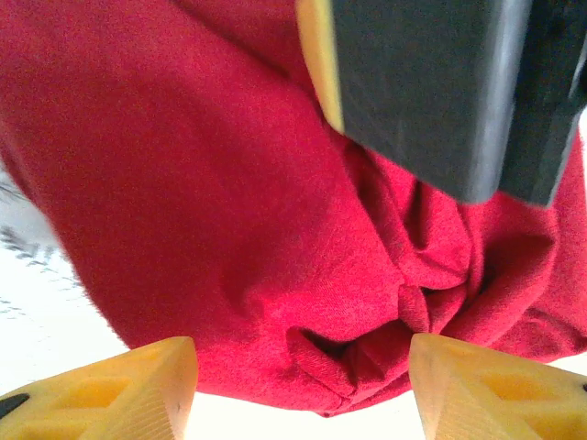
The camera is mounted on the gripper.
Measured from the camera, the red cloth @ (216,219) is fourteen centimetres away.
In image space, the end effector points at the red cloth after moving up.
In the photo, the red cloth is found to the left of the gripper.
